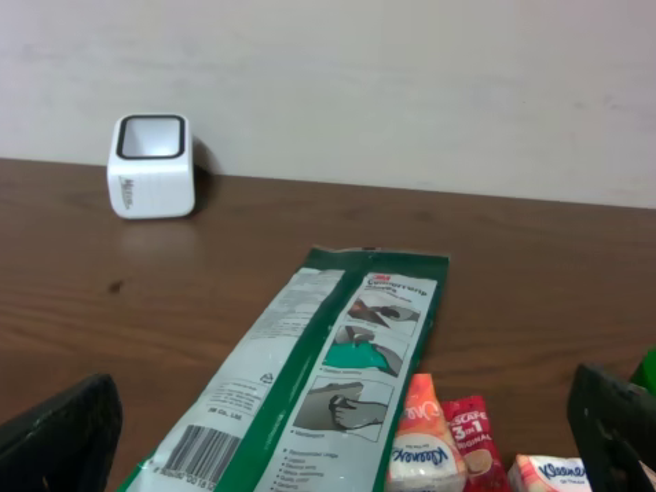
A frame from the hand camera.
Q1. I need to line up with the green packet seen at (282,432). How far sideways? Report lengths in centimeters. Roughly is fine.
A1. 3 centimeters to the left.

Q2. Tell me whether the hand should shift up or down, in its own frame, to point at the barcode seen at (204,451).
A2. It's down.

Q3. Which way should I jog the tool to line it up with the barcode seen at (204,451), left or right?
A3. My answer: left.

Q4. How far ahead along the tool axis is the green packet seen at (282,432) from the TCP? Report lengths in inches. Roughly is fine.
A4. The green packet seen at (282,432): 4 inches.

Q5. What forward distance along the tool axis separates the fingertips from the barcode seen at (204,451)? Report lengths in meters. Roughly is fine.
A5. Something like 0.10 meters.

